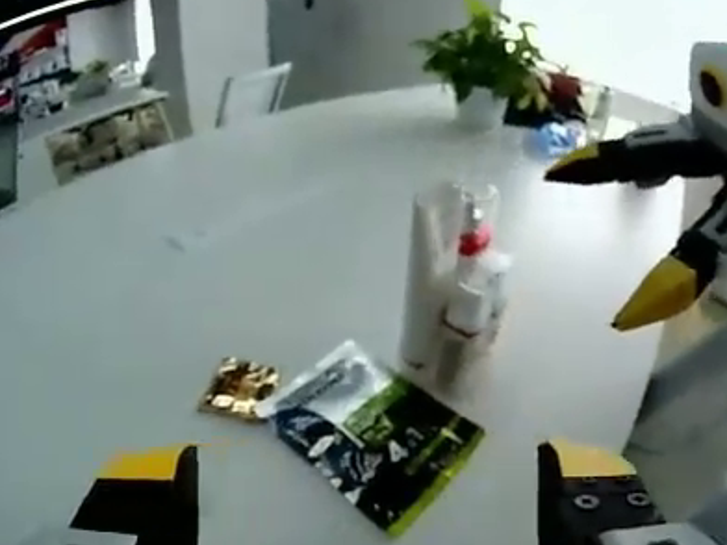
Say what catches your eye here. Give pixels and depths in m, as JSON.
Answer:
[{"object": "green sachet", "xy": [381, 436], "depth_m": 0.291}, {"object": "gold packet", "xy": [242, 384], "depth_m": 0.334}]

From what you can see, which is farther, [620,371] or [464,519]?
[620,371]

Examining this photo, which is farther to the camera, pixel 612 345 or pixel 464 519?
pixel 612 345

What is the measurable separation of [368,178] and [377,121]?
0.438 metres

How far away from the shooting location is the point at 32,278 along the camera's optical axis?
0.464m

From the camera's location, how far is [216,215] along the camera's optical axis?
60.2cm

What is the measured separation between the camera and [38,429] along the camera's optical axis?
0.266m

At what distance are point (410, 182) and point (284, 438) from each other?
1.715ft

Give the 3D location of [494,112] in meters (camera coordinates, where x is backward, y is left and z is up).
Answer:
(-0.974, -0.360, 0.440)

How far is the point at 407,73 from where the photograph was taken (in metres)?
2.489

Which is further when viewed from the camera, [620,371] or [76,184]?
[76,184]

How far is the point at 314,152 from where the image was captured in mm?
832

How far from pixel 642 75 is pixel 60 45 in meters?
6.197

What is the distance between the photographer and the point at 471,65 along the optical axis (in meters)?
0.900

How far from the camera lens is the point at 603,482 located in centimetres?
7.8

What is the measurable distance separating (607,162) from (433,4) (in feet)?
8.470

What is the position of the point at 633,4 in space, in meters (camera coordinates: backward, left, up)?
(-1.389, -1.494, 1.477)

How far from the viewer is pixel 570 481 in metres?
0.082
